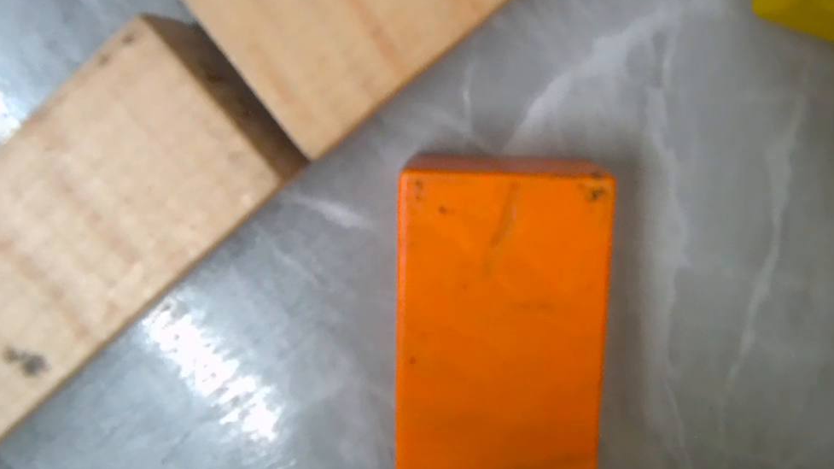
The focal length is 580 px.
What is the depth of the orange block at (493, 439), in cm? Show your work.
Actual size ≈ 2.8 cm
Edge pixels: (396, 437), (597, 442)
Apparent size = √((597 - 396)² + (442 - 437)²) = 201 px
Depth = focal length × actual size / apparent size = 580 × 2.8 / 201 = 8.1 cm
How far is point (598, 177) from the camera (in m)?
0.076
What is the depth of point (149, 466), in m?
0.093
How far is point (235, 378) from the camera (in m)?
0.091
